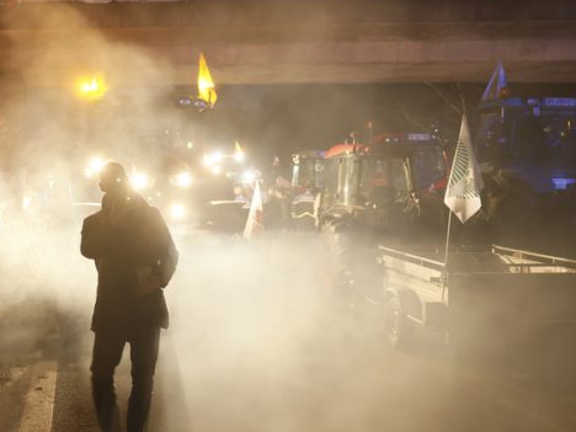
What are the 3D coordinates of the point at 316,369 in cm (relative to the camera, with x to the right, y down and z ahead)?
(26, 138, 637)

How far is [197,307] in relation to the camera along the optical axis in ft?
31.0

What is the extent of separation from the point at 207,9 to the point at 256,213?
8339 mm

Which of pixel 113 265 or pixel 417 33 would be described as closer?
pixel 113 265

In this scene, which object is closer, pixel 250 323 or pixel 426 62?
pixel 250 323

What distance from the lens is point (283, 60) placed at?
20251 millimetres

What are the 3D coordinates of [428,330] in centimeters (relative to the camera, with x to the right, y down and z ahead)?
(130, 105, 655)

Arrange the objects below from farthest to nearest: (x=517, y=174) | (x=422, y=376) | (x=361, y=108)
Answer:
(x=361, y=108) > (x=517, y=174) > (x=422, y=376)

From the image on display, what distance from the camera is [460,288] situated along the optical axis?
6.13 metres

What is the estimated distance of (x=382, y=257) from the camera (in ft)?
25.8

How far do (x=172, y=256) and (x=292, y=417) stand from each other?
1.49m

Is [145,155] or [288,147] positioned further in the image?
[288,147]

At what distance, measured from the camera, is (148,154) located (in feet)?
64.2

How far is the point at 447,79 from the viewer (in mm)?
21907

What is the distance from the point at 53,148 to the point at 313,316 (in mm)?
16335

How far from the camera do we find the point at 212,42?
784 inches

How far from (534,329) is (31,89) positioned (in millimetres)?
20862

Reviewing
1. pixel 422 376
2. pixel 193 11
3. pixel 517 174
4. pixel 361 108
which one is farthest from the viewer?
pixel 361 108

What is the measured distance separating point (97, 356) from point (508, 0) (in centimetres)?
1721

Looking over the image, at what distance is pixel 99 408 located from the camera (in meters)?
4.42

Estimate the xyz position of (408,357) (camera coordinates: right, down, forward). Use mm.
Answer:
(1159, 1367, 6888)

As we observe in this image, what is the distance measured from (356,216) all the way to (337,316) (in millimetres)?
1290

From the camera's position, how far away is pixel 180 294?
1041 centimetres
